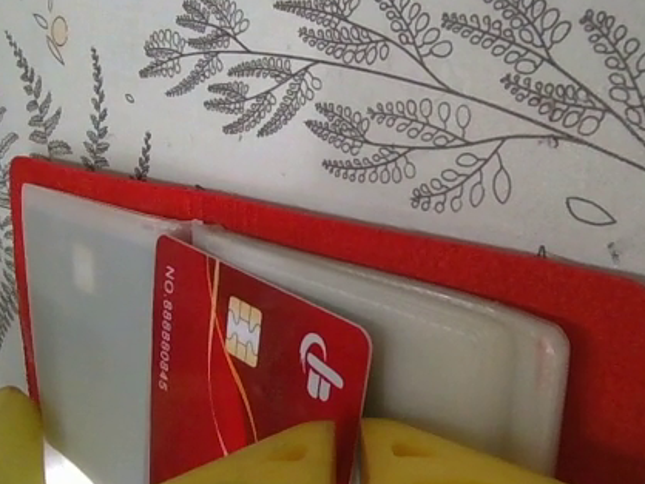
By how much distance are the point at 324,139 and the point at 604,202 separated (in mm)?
47

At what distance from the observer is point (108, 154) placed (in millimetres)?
144

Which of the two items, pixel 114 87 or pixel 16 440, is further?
pixel 16 440

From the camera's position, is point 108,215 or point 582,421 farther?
point 108,215

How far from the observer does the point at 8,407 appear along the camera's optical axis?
16.1 centimetres

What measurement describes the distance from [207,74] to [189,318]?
4.8cm

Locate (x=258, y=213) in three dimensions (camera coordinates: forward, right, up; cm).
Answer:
(11.2, -1.2, 0.5)

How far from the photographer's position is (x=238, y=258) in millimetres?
109

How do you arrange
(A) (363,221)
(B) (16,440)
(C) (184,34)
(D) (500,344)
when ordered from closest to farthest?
1. (D) (500,344)
2. (A) (363,221)
3. (C) (184,34)
4. (B) (16,440)

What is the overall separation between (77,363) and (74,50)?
0.077 meters

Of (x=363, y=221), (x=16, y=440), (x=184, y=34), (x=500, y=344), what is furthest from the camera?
(x=16, y=440)

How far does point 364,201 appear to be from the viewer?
0.100m

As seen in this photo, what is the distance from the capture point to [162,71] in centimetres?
12.8

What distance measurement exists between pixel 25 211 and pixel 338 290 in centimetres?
9.9

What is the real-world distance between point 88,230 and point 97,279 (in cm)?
1.1

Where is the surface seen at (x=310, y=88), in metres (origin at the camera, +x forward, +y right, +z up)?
(0.104, -0.002, 0.027)

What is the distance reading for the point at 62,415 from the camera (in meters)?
0.163

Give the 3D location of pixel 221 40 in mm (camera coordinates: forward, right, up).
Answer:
(116, -20, 39)

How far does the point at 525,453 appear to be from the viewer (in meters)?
0.081

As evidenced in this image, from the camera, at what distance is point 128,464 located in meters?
0.143

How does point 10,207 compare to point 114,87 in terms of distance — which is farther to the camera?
point 10,207

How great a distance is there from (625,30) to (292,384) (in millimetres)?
71

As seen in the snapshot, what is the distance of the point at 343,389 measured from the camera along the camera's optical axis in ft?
0.304
